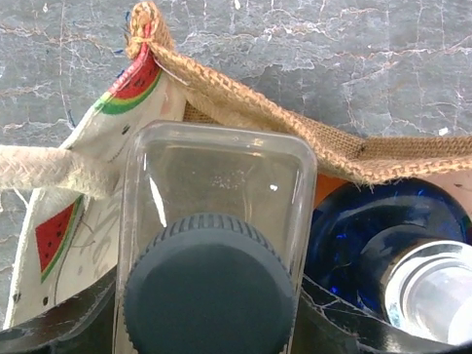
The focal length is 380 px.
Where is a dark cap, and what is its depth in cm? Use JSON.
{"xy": [210, 300], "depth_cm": 8.7}
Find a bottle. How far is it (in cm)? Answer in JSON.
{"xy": [216, 209], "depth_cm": 10.7}
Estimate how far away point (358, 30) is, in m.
0.23
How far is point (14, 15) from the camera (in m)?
0.23
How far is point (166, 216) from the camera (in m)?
0.11
